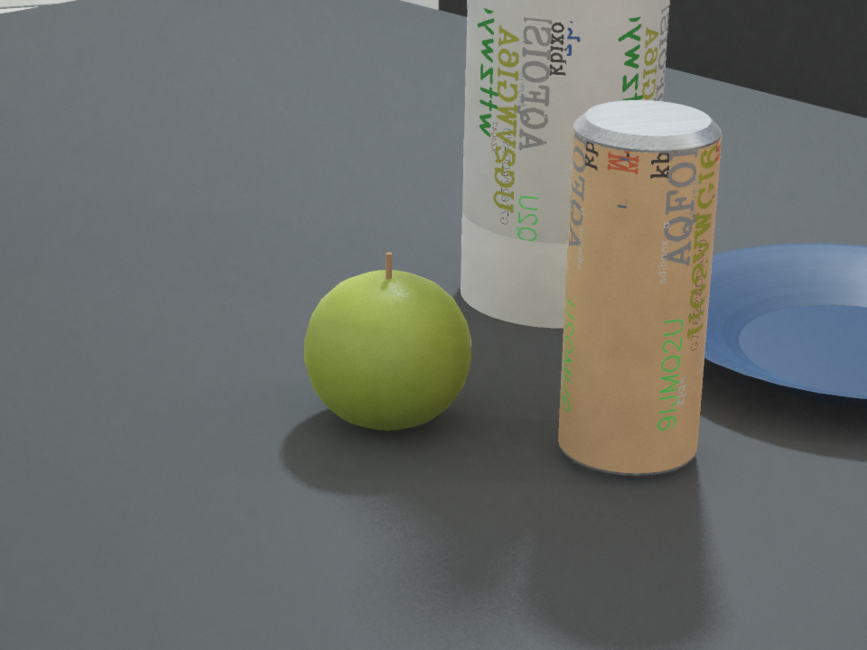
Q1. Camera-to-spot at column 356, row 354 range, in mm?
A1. 730

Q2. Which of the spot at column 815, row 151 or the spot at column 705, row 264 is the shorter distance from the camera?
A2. spot at column 705, row 264

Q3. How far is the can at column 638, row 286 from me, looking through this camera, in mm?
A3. 693

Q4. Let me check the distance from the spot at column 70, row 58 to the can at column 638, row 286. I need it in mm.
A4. 679

